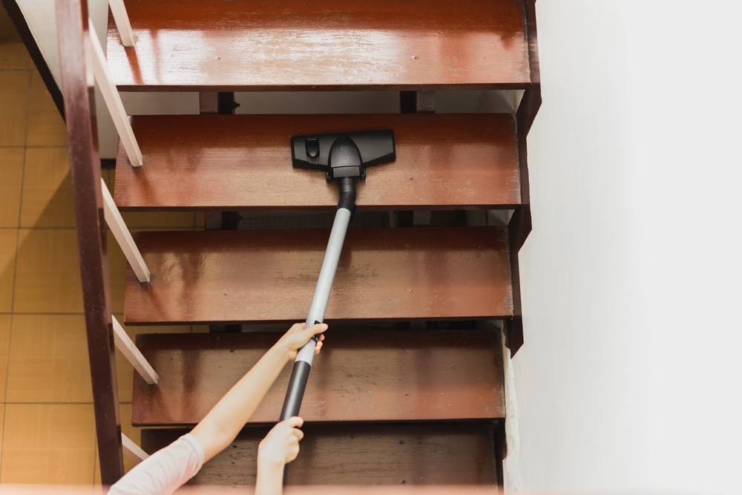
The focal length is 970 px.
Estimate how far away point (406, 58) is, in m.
2.47
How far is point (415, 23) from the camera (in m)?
2.51
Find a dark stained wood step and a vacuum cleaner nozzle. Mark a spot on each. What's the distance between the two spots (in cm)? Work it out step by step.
Dark stained wood step: at (277, 185), depth ≈ 249.4 cm
Vacuum cleaner nozzle: at (343, 152), depth ≈ 246.3 cm
Difference in the image plane ≈ 18.7 cm
Depth difference = 249.4 - 246.3 = 3.1 cm
Distance = sqrt(difference in the image plane^2 + depth difference^2) = sqrt(18.7^2 + 3.1^2) = 19.0 cm
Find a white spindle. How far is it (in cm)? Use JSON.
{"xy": [113, 101], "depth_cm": 215.6}
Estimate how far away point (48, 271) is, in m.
3.30
